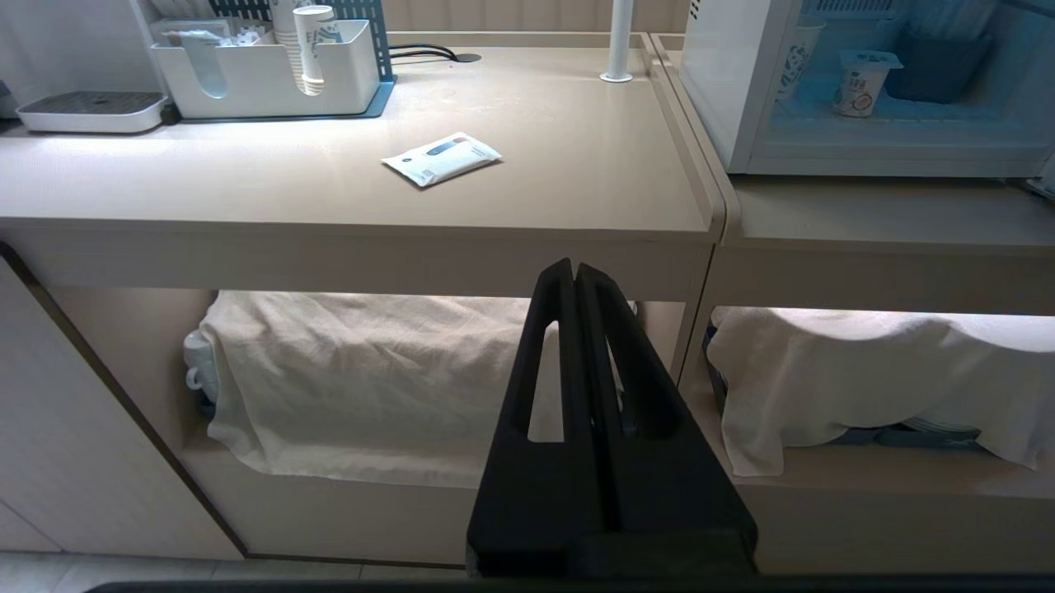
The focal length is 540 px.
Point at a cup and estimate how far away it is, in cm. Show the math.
Position in the image: (869, 64)
Edge pixels: (864, 117), (872, 51)
Span in pixels = sqrt((872 - 864)^2 + (117 - 51)^2) = 66 px
True span: about 7.4 cm
Depth = focal length * true span / span in pixels = 540 * 7.4 / 66 = 60.5 cm
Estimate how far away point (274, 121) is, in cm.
79.3
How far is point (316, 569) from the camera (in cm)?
114.8
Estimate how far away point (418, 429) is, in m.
0.910
